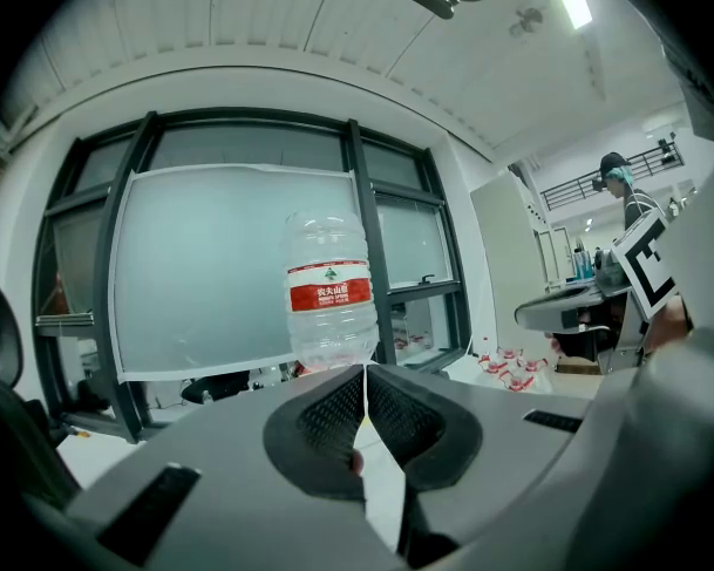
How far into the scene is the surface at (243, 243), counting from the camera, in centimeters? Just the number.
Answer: 85.3
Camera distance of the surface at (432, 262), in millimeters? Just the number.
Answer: 1438
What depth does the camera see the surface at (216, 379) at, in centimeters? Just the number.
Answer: 100.3
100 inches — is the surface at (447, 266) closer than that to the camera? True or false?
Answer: true
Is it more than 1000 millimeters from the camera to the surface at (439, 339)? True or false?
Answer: true
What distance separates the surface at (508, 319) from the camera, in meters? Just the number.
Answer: 1.123
